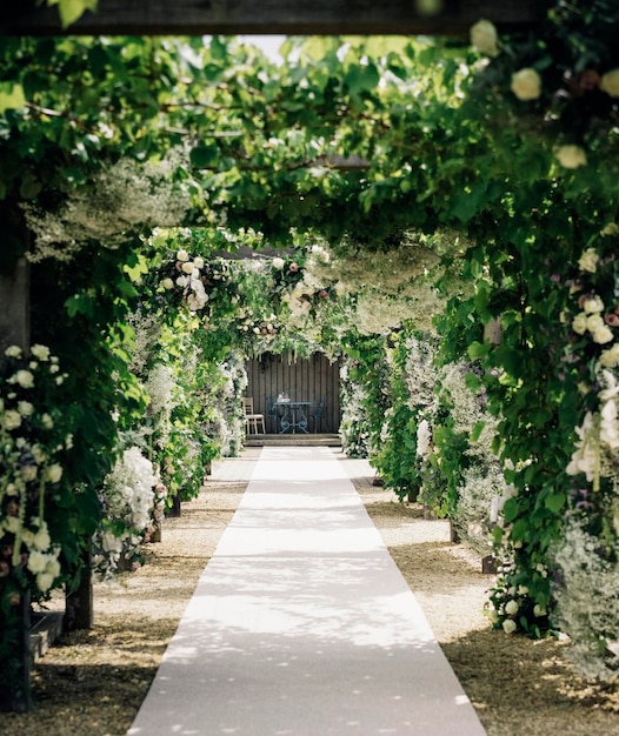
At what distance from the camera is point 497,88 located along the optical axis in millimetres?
2834

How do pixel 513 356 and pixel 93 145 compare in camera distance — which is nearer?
pixel 93 145

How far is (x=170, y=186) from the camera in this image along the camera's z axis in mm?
4426

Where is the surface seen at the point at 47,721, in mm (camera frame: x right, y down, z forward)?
(-1083, 1463, 4348)

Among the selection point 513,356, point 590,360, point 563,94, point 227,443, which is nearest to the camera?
point 563,94

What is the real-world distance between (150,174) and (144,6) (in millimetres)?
1596

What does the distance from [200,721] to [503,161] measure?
2.51 metres

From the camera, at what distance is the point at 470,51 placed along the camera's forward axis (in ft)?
10.2

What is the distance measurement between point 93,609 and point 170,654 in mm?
1303

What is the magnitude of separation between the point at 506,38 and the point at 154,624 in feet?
14.3

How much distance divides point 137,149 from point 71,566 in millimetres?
2353

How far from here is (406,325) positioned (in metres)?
9.23

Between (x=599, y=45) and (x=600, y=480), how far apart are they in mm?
2217

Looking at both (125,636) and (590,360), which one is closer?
(590,360)

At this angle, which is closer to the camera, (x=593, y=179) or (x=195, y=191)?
(x=593, y=179)

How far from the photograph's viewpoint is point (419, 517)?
11.2m

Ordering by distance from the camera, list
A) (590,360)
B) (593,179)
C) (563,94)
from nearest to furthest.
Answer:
(563,94) < (593,179) < (590,360)

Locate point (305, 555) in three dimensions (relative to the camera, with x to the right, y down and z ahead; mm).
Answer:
(-35, 1582, 8859)

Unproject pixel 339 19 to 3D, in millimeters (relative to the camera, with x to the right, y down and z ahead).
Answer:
(80, -925, 2785)

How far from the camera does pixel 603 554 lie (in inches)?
177

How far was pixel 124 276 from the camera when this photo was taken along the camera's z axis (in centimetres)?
584

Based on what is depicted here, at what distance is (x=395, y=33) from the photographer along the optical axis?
284 centimetres

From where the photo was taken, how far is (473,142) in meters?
4.00
